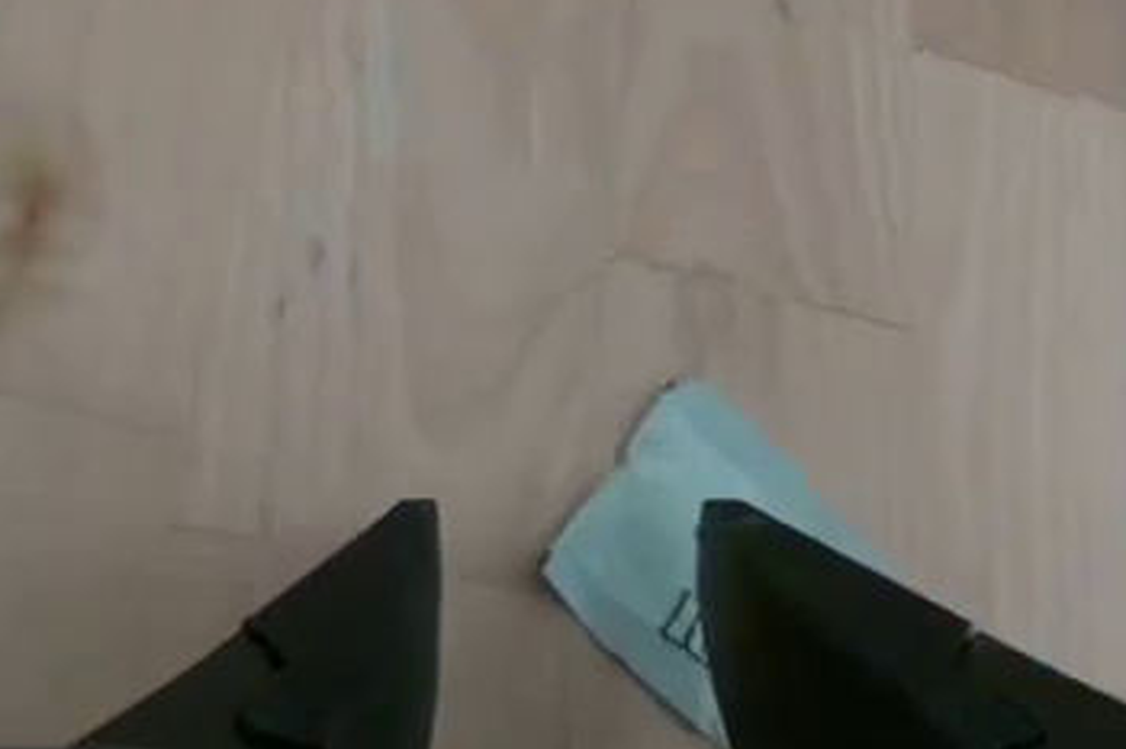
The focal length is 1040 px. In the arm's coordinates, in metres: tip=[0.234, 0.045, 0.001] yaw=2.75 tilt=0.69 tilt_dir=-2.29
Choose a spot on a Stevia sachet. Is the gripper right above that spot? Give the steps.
Stevia sachet: pixel (670, 580)
Going straight down, the gripper lands at: (530, 552)
Offset right in the picture ≈ 0.018 m
Offset up in the picture ≈ -0.004 m
Picture right, in the arm's axes = (cos(yaw), sin(yaw)) = (cos(2.75), sin(2.75)) = (-0.924, 0.382)
Picture up, in the arm's axes = (-sin(yaw), cos(yaw)) = (-0.382, -0.924)
Move = offset right × picture right + offset up × picture up = 0.018 × (-0.924, 0.382) + (-0.004) × (-0.382, -0.924) = (-0.015, 0.011) m
New position = tip + move = (0.234, 0.045) + (-0.015, 0.011) = (0.219, 0.056) m
Length of the move = √((-0.015)² + 0.011²) = 0.019 m
Lined up (within 0.02 m)? 0.019 < 0.02, so yes
